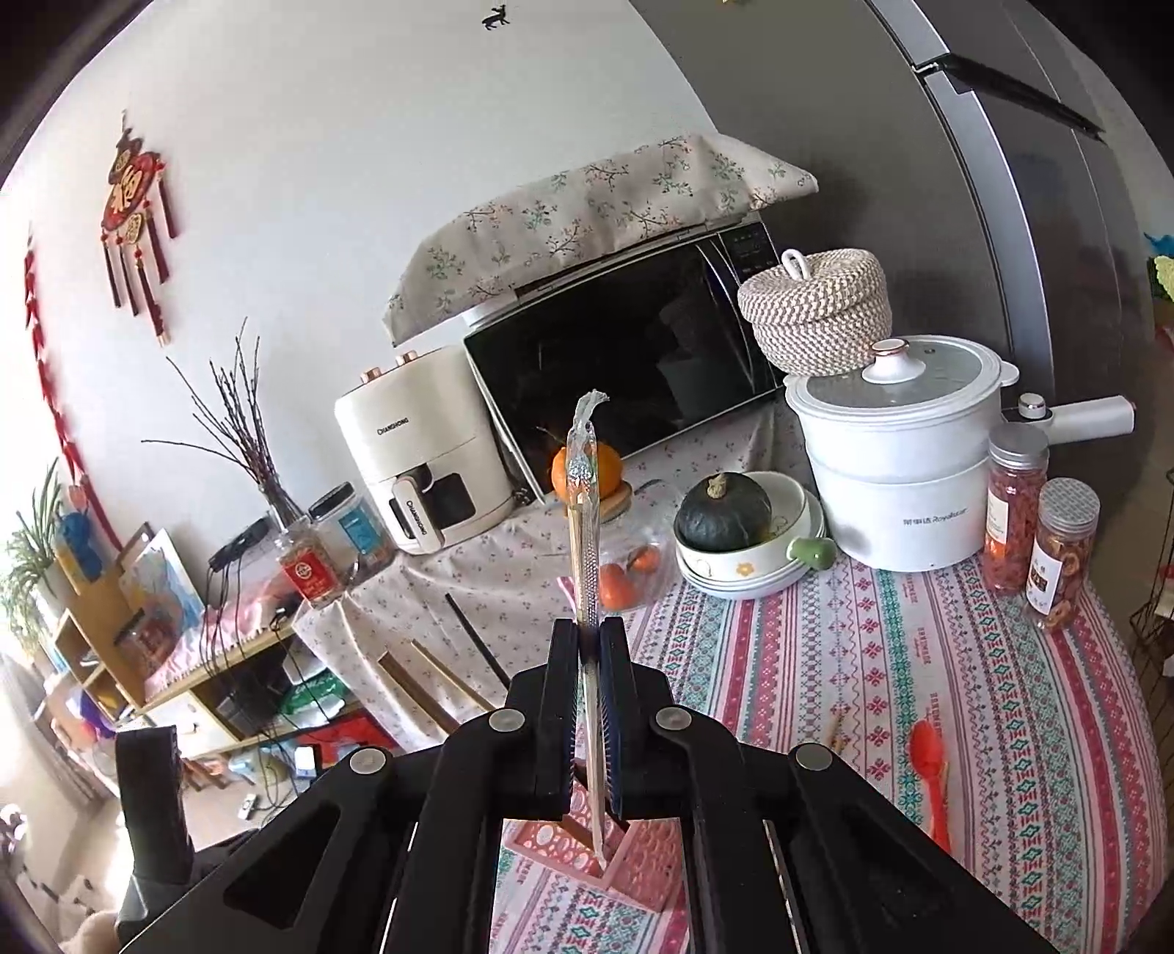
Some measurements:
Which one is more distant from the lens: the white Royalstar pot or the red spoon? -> white Royalstar pot
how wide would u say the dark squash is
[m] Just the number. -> 0.100
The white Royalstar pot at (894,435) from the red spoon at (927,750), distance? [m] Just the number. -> 0.240
